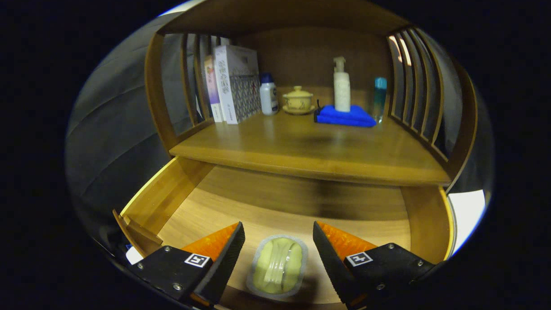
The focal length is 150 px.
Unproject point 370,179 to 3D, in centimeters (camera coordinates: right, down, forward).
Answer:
(10.9, 3.1, 14.2)

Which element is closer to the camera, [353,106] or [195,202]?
[195,202]

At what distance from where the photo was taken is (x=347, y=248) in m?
0.076

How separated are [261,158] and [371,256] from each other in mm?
175

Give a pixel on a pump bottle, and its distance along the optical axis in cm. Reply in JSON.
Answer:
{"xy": [341, 87], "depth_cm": 31.4}

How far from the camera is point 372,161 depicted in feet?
0.537

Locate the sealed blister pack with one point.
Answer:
(278, 265)

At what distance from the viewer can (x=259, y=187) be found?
0.287 m

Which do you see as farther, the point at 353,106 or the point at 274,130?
the point at 353,106

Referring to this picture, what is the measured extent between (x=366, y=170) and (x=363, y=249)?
4.36 inches

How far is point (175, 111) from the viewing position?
71.4cm

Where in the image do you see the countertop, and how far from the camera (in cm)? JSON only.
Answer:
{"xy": [309, 148], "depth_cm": 20.9}

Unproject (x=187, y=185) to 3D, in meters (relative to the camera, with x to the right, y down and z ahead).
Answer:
(-0.197, 0.076, 0.282)

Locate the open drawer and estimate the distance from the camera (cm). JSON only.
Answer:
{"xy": [174, 197], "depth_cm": 24.4}

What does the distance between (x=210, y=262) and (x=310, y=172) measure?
142 millimetres

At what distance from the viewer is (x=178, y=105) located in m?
0.712

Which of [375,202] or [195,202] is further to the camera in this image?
[195,202]

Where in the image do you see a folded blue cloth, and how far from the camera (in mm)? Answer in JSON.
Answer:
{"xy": [345, 117], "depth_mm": 290}

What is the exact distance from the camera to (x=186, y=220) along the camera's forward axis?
218 mm

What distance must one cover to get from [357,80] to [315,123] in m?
0.257

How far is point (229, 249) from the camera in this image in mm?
86

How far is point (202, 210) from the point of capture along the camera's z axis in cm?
24.0
